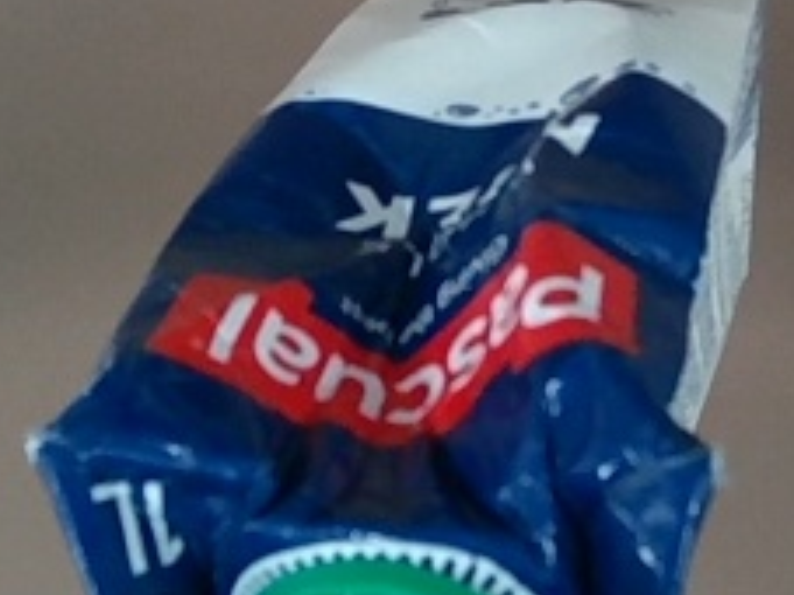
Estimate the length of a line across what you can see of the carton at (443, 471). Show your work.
Physical size ≈ 5.5 cm
Endpoints: (33, 443), (713, 491)
Size in the image = sqrt((713 - 33)^2 + (491 - 443)^2) = 682 px
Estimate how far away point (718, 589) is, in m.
0.557
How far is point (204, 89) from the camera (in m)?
0.489
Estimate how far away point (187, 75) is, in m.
0.488
